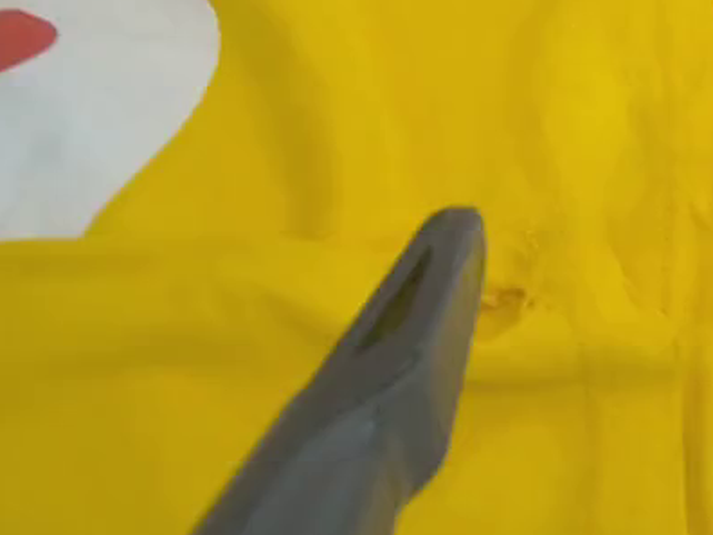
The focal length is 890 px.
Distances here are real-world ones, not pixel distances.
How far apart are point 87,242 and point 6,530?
0.181 feet

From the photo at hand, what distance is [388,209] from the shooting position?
0.20m

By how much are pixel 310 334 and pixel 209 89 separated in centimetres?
7.7

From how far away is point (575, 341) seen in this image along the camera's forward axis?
162 mm

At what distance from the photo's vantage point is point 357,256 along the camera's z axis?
0.19 meters

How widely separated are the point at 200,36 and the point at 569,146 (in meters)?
0.10

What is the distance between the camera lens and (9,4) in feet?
0.82

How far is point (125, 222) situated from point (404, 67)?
70 millimetres

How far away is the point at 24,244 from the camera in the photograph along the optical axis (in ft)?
0.68

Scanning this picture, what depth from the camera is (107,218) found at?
210 millimetres

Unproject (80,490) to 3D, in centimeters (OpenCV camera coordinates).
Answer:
(-4.6, 3.9, 18.2)

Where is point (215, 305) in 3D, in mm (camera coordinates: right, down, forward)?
(-25, 7, 186)

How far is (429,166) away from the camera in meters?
0.20

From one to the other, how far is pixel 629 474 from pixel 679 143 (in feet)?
0.25

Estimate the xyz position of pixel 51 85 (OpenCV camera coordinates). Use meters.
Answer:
(-0.069, -0.044, 0.233)

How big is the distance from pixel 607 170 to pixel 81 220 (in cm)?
11.3

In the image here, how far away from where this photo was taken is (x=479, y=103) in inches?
8.32

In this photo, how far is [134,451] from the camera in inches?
7.21
